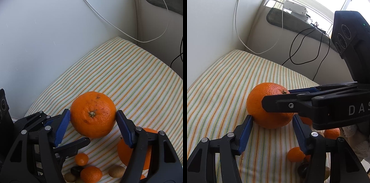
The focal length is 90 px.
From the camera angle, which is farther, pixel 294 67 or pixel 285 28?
pixel 294 67

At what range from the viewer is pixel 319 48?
37.8cm

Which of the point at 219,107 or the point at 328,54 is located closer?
the point at 219,107

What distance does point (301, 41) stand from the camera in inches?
14.31

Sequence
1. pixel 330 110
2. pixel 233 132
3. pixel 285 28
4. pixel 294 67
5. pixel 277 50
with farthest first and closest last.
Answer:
pixel 294 67, pixel 277 50, pixel 285 28, pixel 233 132, pixel 330 110

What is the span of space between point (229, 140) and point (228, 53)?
26.3 centimetres

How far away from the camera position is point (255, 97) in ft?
0.38

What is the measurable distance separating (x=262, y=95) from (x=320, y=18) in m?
1.29

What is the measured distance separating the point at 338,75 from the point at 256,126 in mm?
543

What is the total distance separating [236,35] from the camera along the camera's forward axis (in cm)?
23.4

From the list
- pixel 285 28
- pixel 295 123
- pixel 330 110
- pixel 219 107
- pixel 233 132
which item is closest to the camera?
pixel 330 110

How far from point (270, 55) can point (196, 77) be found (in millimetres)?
338

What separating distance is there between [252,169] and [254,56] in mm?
290

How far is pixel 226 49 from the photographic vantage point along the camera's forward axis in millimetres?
219

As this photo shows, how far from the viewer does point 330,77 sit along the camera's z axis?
488 millimetres

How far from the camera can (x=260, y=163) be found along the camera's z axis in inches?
3.74

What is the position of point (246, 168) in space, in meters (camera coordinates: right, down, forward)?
(-0.039, 0.097, 0.081)

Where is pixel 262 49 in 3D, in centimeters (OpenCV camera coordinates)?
(-7.3, -19.4, 39.7)

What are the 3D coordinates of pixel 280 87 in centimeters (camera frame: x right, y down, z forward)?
(0.3, -0.5, 12.9)

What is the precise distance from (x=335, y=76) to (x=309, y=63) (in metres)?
0.19

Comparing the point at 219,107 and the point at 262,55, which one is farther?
the point at 262,55

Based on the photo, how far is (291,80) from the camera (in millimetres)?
269

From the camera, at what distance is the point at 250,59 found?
25.8cm
